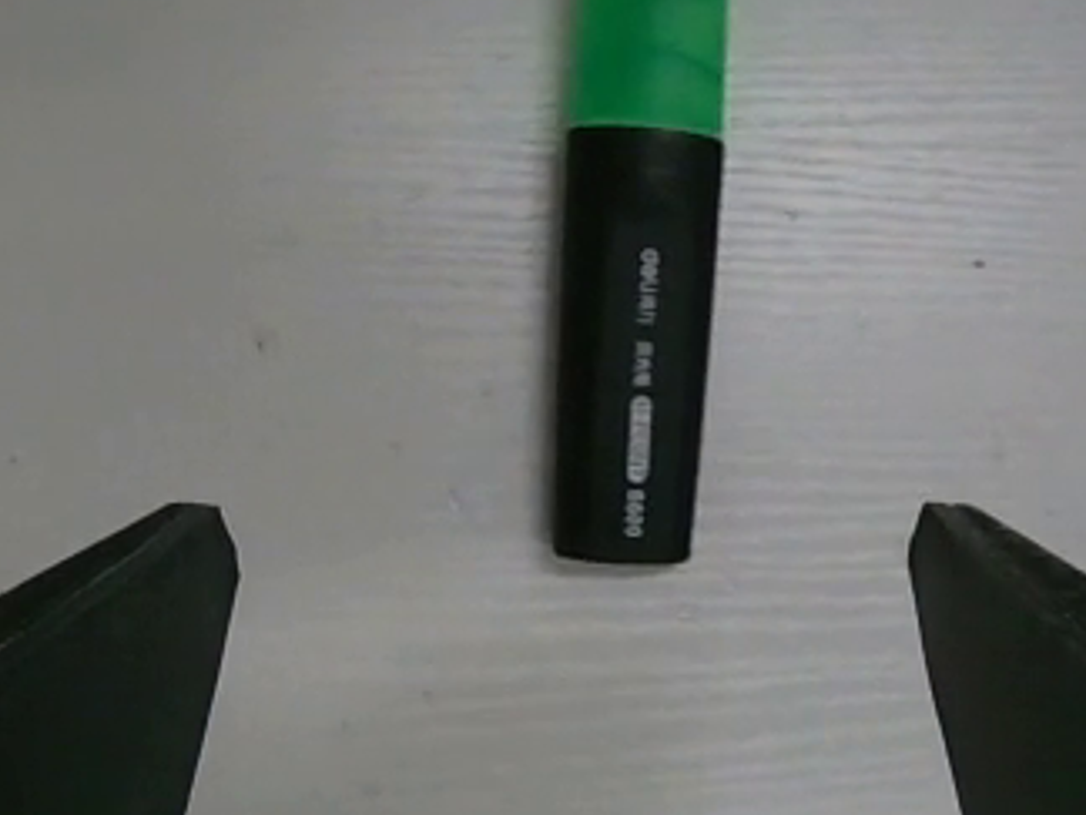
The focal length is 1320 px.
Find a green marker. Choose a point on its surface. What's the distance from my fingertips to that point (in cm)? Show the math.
Where the fingertips would meet: pixel (568, 531), depth ≈ 14.9 cm
Green marker: pixel (645, 132), depth ≈ 21.9 cm
Forward = object depth - fingertip depth = 21.9 - 14.9 = 7.0 cm
Right of the fingertips ≈ 1.0 cm
Down from the fingertips ≈ -5.9 cm
Total distance = √(forward² + right² + down²) = √(7.0² + 1.0² + (-5.9)²) = 9.2 cm
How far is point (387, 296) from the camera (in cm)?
22.5
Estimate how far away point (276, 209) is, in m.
0.222
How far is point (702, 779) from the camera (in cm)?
23.0
